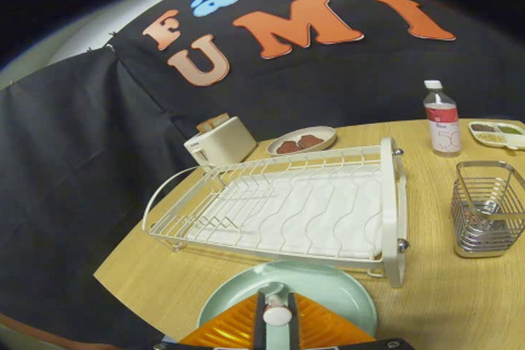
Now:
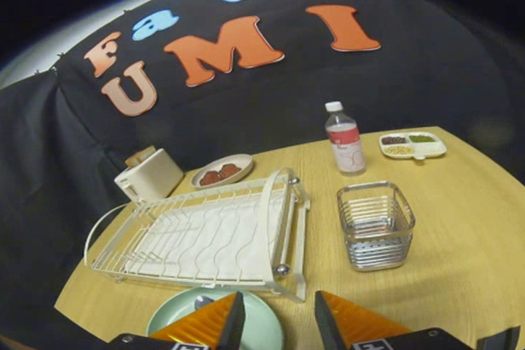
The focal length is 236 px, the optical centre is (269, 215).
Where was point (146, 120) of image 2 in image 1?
[217, 90]
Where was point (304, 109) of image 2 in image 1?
[384, 89]
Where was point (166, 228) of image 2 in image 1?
[241, 194]
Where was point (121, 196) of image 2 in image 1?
[186, 163]
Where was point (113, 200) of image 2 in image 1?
[177, 167]
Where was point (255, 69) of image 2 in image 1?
[334, 46]
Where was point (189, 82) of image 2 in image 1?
[264, 54]
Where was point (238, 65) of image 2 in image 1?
[316, 40]
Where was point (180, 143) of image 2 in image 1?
[253, 114]
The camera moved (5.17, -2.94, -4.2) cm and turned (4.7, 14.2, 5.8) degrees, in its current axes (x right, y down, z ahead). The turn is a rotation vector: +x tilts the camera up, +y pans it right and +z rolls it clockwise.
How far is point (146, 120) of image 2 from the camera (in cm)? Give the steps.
In image 1: (217, 90)
Lens distortion: too large to triangulate
Estimated depth: about 75.4 cm
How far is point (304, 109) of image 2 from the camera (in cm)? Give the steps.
In image 1: (384, 89)
Lens distortion: too large to triangulate
Estimated depth: about 62.5 cm
